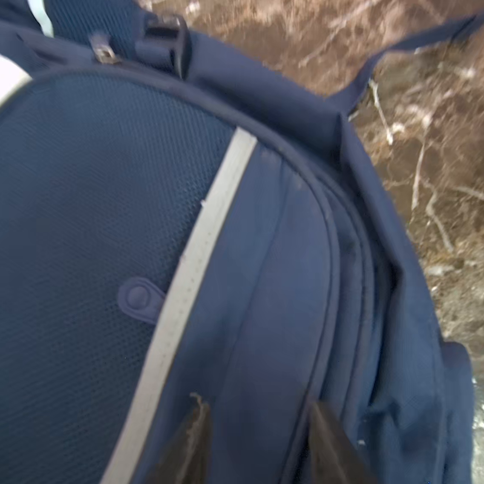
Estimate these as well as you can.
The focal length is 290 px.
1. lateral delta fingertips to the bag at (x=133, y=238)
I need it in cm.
Left by 4.8 cm.
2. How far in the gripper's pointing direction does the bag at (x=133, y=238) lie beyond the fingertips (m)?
0.044 m.
